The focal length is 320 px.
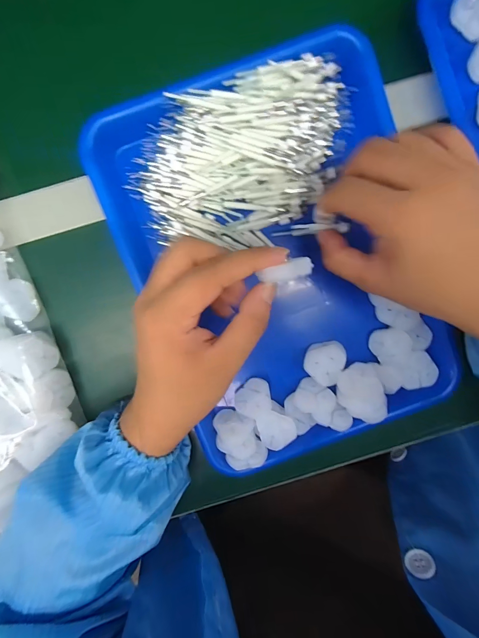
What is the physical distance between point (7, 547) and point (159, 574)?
0.123m

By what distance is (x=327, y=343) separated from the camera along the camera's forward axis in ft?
0.997

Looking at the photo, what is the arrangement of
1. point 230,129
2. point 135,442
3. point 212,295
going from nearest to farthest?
point 212,295
point 135,442
point 230,129

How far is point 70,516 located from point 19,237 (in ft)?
0.777

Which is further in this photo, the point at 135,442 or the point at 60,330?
the point at 60,330

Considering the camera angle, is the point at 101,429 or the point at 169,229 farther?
the point at 169,229

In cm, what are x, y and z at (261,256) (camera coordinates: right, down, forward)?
(1.3, -3.8, 19.7)

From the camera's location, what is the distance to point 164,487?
0.770 feet

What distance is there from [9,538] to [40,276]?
217 mm

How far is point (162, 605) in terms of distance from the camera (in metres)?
0.247

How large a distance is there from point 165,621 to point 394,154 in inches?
14.27

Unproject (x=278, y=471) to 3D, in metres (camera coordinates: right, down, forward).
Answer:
(0.043, 0.166, 0.350)

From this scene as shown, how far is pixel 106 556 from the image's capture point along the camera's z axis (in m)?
0.246

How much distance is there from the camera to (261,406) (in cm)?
29.2

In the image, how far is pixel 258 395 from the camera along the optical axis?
0.292 metres

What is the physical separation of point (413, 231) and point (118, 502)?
256 mm

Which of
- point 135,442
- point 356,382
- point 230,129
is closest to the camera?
point 135,442

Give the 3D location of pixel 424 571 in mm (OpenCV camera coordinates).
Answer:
(133, 181, 230)

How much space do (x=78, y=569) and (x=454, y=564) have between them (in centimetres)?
26.9

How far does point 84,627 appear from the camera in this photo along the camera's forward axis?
0.236m

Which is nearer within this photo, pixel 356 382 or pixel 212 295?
pixel 212 295

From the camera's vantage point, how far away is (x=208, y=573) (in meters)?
0.252

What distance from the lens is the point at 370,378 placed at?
0.943ft
